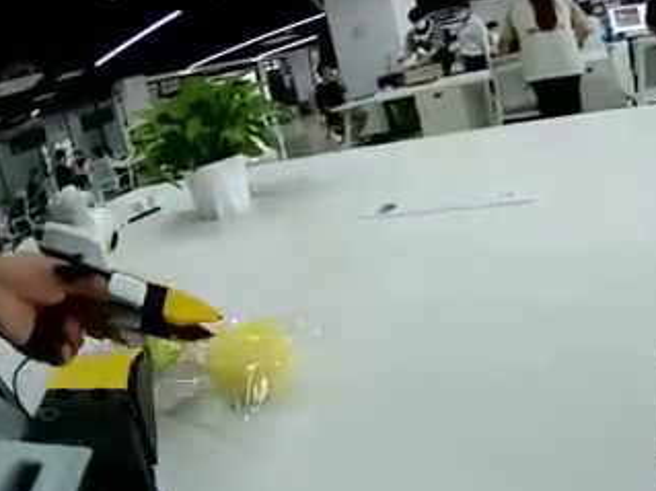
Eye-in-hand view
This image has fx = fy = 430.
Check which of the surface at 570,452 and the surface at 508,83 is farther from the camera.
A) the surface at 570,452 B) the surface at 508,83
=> B) the surface at 508,83
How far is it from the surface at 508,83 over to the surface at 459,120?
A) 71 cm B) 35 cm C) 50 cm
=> C) 50 cm
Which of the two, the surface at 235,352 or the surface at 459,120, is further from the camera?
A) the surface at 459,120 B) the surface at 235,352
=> A) the surface at 459,120
